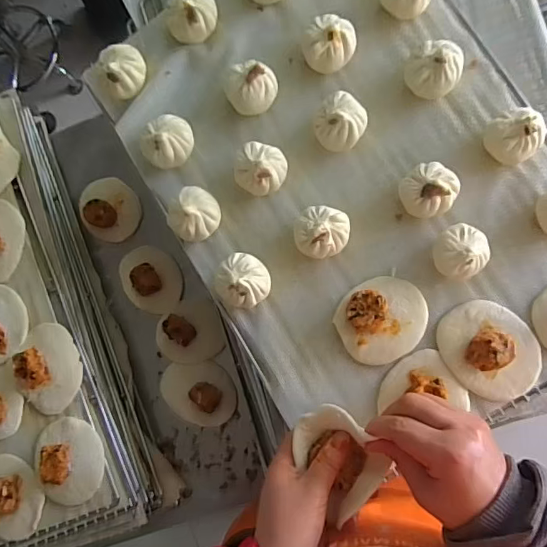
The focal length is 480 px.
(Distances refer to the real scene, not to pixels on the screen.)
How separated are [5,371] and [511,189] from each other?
62.3cm

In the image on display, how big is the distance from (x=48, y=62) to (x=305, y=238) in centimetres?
141.7

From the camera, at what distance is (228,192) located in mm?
563

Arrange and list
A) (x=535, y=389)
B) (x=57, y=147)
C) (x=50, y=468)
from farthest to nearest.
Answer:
1. (x=57, y=147)
2. (x=50, y=468)
3. (x=535, y=389)

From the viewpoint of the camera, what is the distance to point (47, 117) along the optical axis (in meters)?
1.600

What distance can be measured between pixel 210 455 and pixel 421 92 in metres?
0.515

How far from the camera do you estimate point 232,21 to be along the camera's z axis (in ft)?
1.967

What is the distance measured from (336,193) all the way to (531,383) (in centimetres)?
28.5

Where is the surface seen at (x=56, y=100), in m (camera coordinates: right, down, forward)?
(-0.689, -0.528, 1.602)

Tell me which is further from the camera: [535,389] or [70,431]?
[70,431]

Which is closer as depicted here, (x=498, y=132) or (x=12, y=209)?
(x=498, y=132)

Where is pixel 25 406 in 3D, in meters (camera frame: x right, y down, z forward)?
(-0.313, 0.171, 0.580)

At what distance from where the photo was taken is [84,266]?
2.222 feet

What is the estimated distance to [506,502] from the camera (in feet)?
1.033

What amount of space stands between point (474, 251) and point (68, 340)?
0.480 m

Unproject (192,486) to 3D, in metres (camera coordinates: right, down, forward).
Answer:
(-0.114, 0.299, 0.627)

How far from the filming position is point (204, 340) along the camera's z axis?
66.5 centimetres

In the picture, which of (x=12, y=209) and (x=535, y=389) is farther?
(x=12, y=209)

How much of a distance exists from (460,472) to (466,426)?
34 millimetres

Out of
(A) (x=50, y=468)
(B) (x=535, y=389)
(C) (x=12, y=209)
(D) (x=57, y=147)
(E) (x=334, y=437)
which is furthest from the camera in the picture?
(D) (x=57, y=147)

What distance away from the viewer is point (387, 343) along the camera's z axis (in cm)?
50.0

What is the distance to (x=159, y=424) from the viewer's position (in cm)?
65.0

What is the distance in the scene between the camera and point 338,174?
0.553 m
